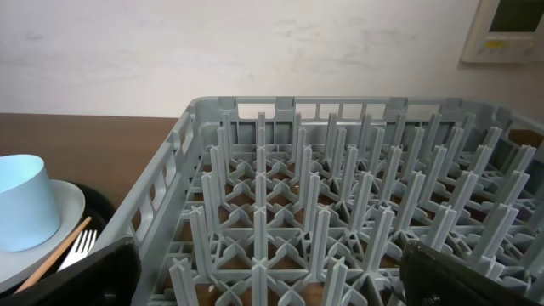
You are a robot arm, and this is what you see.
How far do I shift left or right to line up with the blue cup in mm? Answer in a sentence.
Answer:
My estimate is 215 mm to the left.
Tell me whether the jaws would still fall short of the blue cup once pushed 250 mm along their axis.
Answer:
no
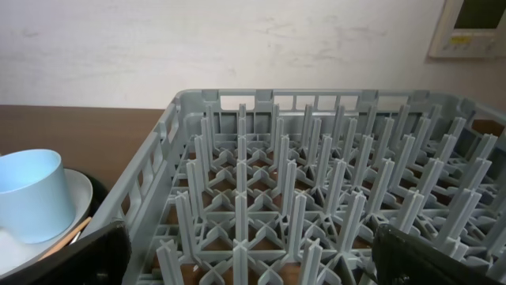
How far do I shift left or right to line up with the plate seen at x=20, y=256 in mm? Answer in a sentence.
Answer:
My estimate is 245 mm to the left.
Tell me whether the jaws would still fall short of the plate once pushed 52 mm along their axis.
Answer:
yes
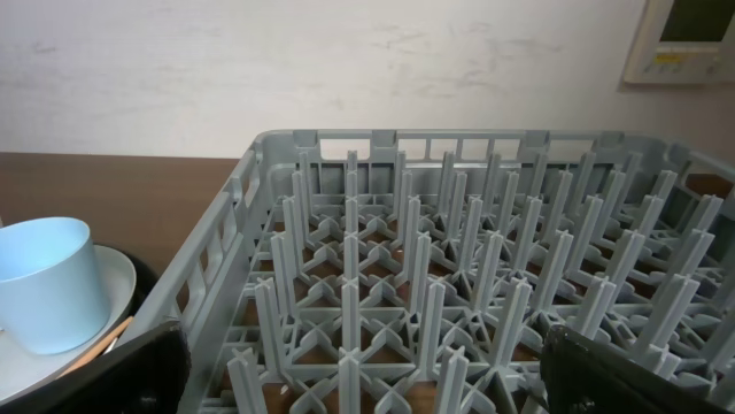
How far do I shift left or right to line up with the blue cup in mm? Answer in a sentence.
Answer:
My estimate is 215 mm to the left.
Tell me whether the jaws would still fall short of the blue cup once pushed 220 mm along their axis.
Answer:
no
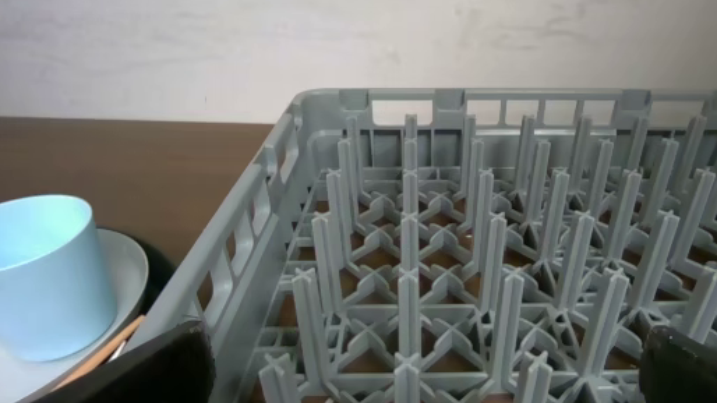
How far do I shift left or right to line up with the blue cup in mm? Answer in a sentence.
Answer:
My estimate is 215 mm to the left.
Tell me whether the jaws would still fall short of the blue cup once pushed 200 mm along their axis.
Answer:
no
